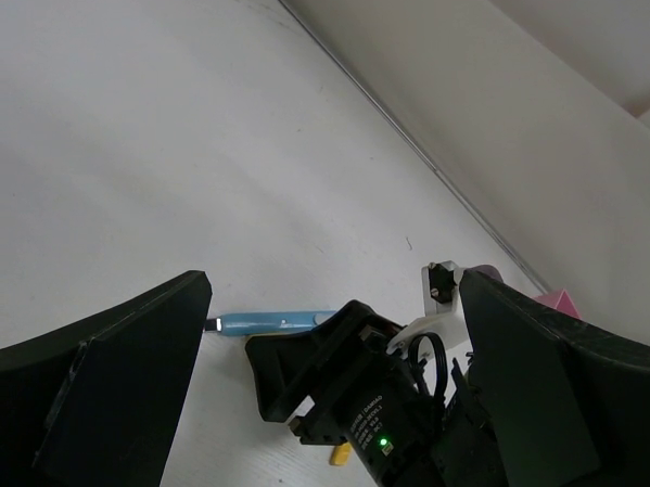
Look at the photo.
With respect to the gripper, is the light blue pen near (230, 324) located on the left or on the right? left
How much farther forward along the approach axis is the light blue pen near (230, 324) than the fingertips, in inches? 3.1
